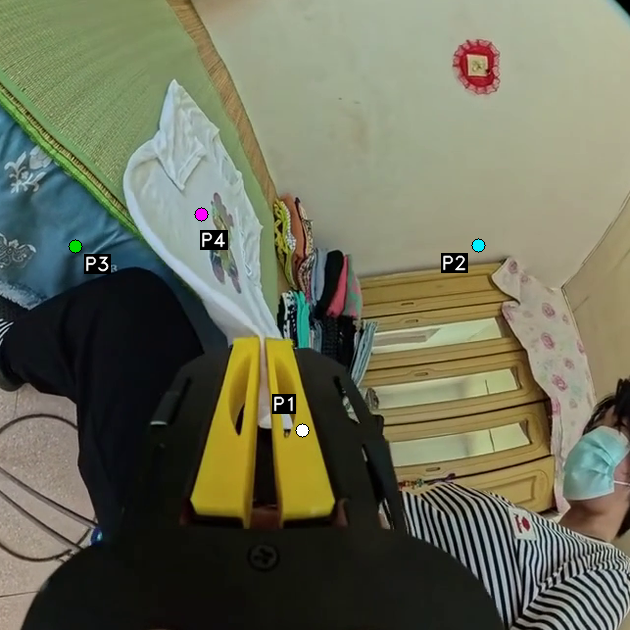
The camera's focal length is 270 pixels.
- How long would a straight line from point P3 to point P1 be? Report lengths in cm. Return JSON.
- {"value_cm": 40.9}
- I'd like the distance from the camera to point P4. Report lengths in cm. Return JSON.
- {"value_cm": 54.3}
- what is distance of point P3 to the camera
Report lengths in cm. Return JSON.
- {"value_cm": 28.5}
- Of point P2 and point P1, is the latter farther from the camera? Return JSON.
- {"value": false}
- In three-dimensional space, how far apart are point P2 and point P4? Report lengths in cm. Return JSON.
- {"value_cm": 208.3}
